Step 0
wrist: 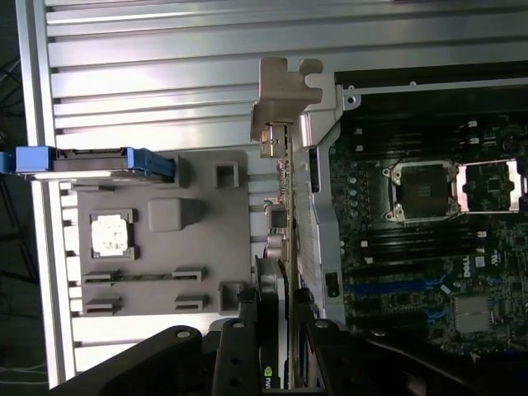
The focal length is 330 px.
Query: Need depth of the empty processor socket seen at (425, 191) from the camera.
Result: 40.6 cm
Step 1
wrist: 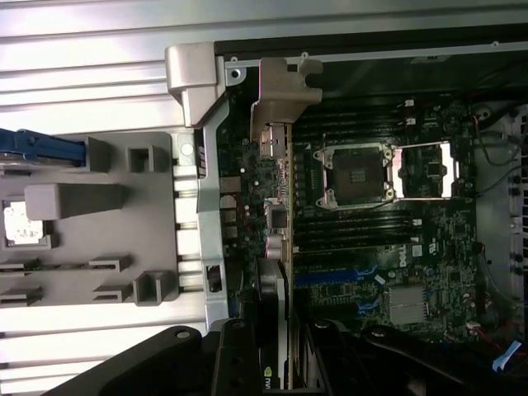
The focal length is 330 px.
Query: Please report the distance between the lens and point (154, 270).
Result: 39.8 cm
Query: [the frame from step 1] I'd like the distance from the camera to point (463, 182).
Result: 37.9 cm
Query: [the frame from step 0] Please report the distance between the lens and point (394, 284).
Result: 40.7 cm
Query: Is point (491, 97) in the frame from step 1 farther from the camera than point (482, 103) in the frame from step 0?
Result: Yes
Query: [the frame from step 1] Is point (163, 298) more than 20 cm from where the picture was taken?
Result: Yes
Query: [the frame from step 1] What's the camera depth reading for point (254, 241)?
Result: 38.6 cm
